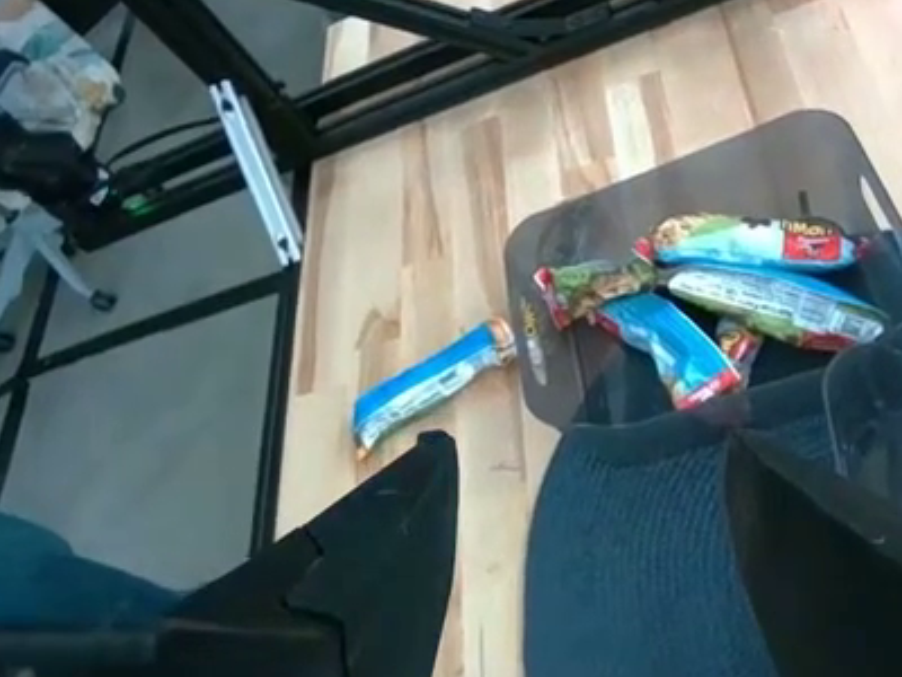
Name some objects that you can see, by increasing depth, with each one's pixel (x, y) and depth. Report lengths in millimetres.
blue snack bar: [691, 366], 376 mm
blue snack bar: [799, 310], 378 mm
blue snack bar: [702, 238], 404 mm
green snack bar: [571, 294], 448 mm
blue snack bar: [436, 380], 477 mm

